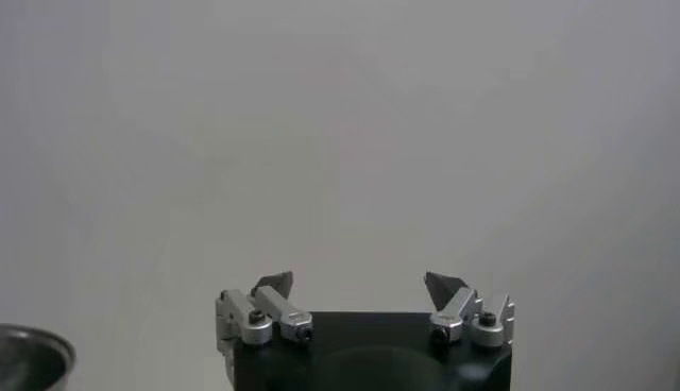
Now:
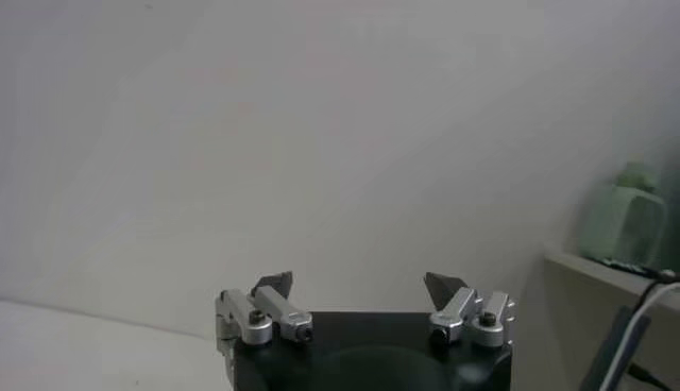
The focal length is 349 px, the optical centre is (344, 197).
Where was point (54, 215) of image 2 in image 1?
[175, 361]
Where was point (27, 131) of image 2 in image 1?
[153, 287]
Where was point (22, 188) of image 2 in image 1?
[151, 338]
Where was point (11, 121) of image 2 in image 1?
[142, 280]
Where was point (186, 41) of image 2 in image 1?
[273, 188]
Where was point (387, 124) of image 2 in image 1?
[477, 235]
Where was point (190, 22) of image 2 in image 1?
[275, 171]
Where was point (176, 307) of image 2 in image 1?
out of view
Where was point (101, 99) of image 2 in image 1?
[208, 250]
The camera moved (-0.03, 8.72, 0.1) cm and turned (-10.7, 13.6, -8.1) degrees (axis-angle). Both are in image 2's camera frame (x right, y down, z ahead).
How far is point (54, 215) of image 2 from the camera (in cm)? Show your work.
In image 1: (175, 361)
Lens distortion: small
With the camera's turn undone = (175, 361) rotated by (10.7, -13.6, 8.1) degrees = (53, 274)
Disparity in y = 274 - 215 = 59 px
Pixels from centre = 274 - 197 = 77 px
Depth = (focal length · move down - pixels from centre · move ahead) / disparity = (349 · 8.72 - 77 · 0.1) / 59 = (3043.28 - 7.7) / 59 = 3035.58 / 59 = 51.5 cm
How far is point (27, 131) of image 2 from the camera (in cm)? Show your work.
In image 1: (153, 287)
Lens distortion: small
With the camera's turn undone = (153, 287) rotated by (10.7, -13.6, 8.1) degrees = (25, 192)
Disparity in y = 192 - 131 = 61 px
Pixels from centre = 192 - 197 = -5 px
Depth = (focal length · move down - pixels from centre · move ahead) / disparity = (349 · 8.72 - (-5) · 0.1) / 61 = (3043.28 - (-0.5)) / 61 = 3043.78 / 61 = 49.9 cm
